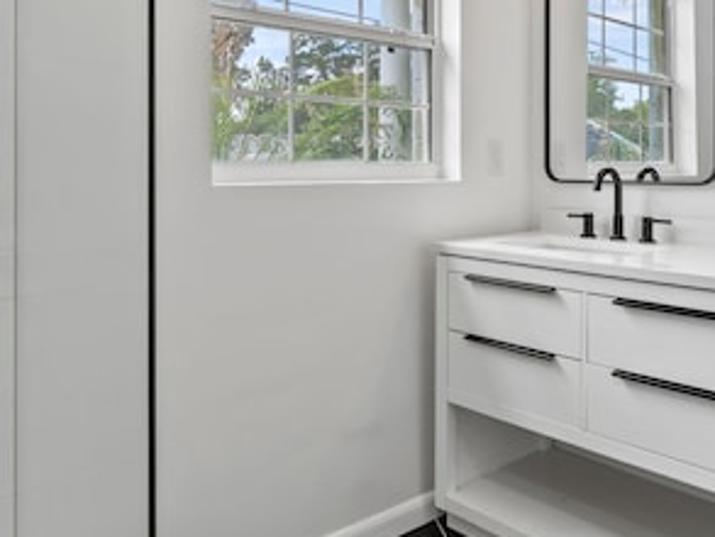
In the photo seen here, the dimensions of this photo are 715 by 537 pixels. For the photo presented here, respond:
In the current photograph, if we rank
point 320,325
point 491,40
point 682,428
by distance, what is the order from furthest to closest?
1. point 491,40
2. point 320,325
3. point 682,428

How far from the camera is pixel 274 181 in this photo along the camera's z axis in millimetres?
2025

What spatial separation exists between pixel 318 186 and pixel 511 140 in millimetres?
890

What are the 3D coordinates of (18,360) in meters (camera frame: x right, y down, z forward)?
(-0.59, 0.15, 1.32)

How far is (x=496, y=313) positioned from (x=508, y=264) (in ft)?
0.49

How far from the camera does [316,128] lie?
2147mm

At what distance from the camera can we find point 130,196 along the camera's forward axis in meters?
0.96

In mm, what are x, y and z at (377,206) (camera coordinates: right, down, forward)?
(61, -192, 2171)

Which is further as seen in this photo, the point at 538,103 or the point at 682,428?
the point at 538,103

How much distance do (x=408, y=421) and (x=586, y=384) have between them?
25.3 inches

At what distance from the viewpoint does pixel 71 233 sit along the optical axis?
1094 millimetres

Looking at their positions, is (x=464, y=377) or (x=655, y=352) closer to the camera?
(x=655, y=352)

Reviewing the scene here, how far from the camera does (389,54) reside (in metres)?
2.31

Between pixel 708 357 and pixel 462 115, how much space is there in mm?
1123

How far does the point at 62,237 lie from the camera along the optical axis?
1.13m

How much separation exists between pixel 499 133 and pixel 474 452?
1077mm

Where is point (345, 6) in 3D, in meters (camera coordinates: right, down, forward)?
(-0.04, -0.81, 2.17)

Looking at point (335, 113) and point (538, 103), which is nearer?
point (335, 113)

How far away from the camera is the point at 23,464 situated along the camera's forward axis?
1.33 m

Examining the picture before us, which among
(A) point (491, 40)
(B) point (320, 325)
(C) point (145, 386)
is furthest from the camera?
(A) point (491, 40)

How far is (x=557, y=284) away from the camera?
1.93 meters

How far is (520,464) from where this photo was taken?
2527 millimetres

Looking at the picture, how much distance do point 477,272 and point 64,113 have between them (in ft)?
4.40
